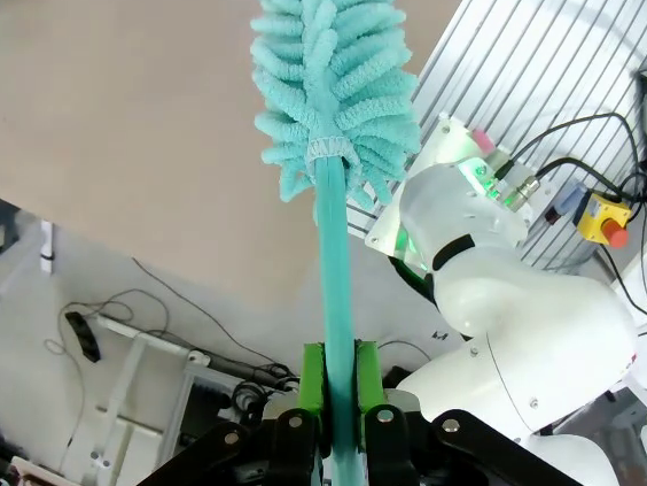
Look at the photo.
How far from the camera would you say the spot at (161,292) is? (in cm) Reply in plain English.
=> The camera is separated from the spot at (161,292) by 173.7 centimeters.
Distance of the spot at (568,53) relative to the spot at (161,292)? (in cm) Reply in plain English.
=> The distance separating the spot at (161,292) and the spot at (568,53) is roughly 171.8 centimeters.
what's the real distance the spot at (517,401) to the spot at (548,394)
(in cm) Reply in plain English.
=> Between the spot at (517,401) and the spot at (548,394), the distance is 2.7 centimeters.
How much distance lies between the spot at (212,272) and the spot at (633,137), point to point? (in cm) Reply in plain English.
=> The spot at (212,272) and the spot at (633,137) sit about 70.3 centimeters from each other.
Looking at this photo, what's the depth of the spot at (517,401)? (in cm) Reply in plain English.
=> Seen from the camera, the spot at (517,401) lies at a depth of 30.7 centimeters.
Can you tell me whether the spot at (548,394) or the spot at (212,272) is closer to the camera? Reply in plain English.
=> Depth-wise, of the spot at (548,394) and the spot at (212,272), the nearer is the spot at (548,394).
